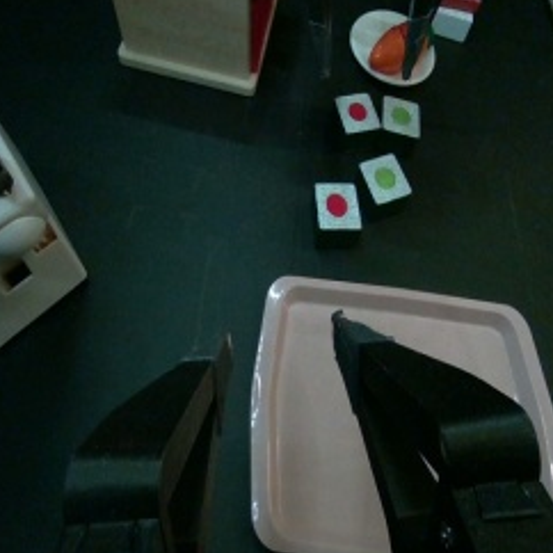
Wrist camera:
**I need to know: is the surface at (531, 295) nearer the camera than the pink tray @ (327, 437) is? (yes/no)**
No.

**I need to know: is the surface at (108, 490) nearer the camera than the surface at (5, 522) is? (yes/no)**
Yes.

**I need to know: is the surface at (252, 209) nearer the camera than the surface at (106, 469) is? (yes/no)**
No.

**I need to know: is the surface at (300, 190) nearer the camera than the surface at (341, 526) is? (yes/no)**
No.

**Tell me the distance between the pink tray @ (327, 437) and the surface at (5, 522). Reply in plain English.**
About 213 millimeters apart.

